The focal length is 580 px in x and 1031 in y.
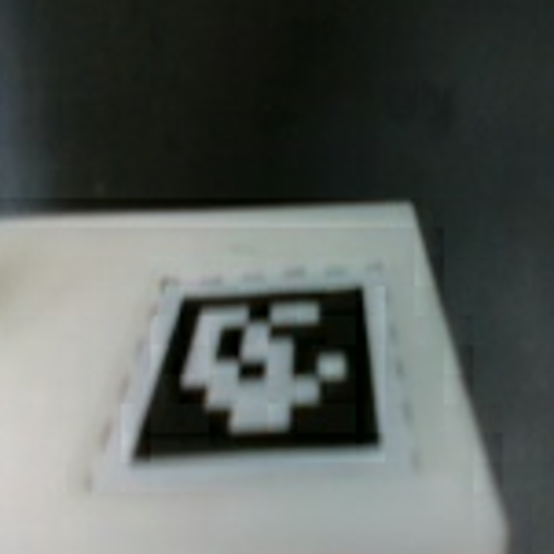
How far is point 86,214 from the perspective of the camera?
134 millimetres

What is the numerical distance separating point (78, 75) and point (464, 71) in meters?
0.08

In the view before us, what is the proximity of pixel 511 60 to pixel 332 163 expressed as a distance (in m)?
0.04

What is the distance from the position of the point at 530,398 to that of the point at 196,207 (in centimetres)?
8.2

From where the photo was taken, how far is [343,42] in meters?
0.12

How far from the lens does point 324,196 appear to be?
0.13 m

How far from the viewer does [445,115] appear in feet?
0.40

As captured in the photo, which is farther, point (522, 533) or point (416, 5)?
point (522, 533)

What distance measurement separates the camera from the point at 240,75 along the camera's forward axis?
0.12 metres

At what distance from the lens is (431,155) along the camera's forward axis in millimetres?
124

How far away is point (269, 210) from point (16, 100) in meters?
0.06

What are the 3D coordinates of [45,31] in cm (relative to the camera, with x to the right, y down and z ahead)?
(-4.8, -2.9, 12.8)

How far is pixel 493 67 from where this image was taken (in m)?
0.12

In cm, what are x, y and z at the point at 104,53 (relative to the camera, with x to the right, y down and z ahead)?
(-3.6, -2.6, 12.7)

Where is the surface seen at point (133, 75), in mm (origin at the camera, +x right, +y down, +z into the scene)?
(-30, -24, 128)

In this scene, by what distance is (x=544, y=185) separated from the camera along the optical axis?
123 mm

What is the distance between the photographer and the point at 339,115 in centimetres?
12.5

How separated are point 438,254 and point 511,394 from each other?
0.089 feet

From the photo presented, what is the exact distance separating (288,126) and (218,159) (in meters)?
0.02
